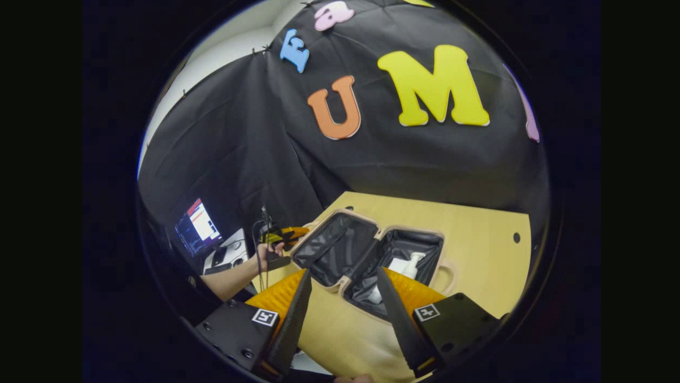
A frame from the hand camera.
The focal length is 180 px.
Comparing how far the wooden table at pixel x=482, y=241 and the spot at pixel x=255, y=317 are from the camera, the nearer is the spot at pixel x=255, y=317.
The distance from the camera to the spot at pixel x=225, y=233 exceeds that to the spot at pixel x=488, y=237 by 62 cm.
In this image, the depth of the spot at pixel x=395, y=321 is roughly 8 cm.
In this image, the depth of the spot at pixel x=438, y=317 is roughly 5 cm.
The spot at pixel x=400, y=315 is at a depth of 7 cm.
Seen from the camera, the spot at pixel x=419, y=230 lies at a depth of 50 cm.
